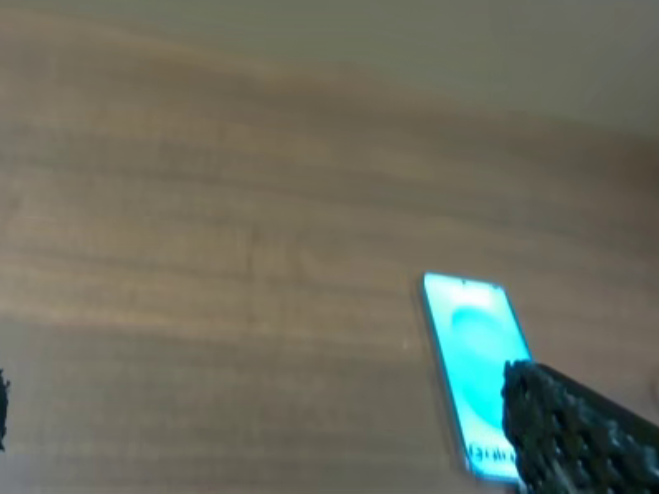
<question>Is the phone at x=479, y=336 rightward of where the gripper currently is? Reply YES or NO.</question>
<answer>YES</answer>
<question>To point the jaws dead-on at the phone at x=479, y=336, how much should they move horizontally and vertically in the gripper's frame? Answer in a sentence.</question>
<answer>To line the gripper up with the phone at x=479, y=336 in its own frame, it should move 5.8 in to the right and 6.9 in down.</answer>
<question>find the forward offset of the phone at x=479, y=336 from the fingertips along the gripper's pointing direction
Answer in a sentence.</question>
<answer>Along where the gripper points, the separation between its tips and the phone at x=479, y=336 is 8.6 in.</answer>
